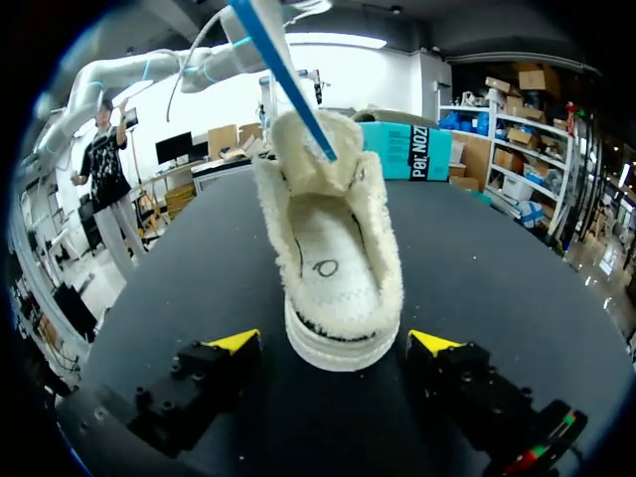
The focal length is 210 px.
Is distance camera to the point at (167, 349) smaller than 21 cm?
Yes
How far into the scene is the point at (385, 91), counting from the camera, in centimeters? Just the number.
273.1
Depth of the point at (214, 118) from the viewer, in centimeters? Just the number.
227.7
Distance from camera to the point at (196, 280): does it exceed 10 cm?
Yes
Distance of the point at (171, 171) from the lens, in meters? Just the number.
2.007
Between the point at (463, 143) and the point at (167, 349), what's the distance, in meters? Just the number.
2.521
